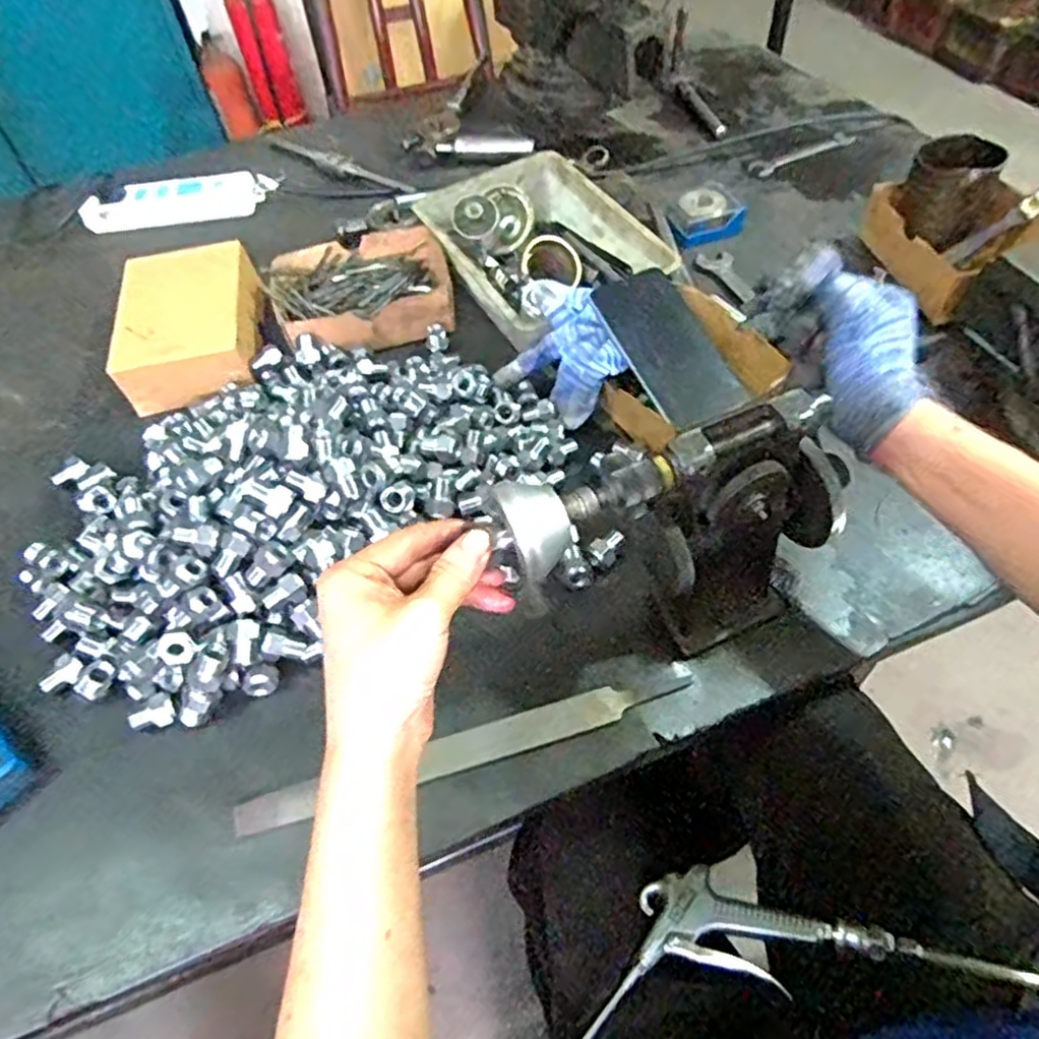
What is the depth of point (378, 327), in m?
0.692
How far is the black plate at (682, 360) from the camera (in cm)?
60.5
